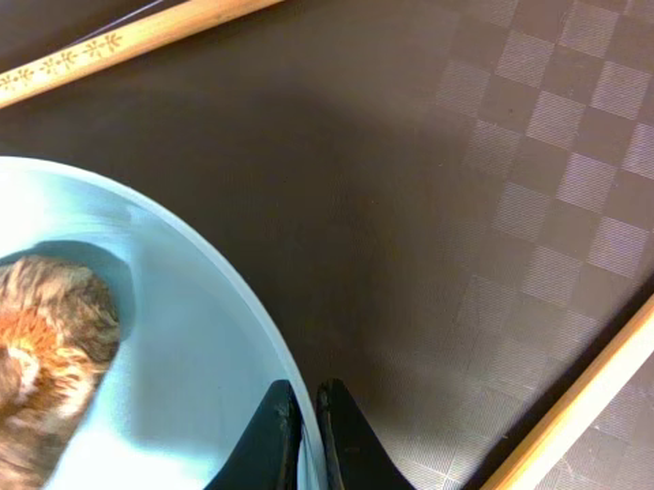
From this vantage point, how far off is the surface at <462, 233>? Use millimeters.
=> About 115 mm from the camera.
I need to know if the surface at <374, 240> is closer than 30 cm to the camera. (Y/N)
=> Y
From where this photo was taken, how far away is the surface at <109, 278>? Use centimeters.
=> Approximately 11.3 cm.
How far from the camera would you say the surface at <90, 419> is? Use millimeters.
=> Its depth is about 114 mm.
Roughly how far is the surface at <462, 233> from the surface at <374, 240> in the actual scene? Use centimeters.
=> roughly 2.3 cm
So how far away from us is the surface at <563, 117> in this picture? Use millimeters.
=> The surface at <563, 117> sits about 116 mm away.
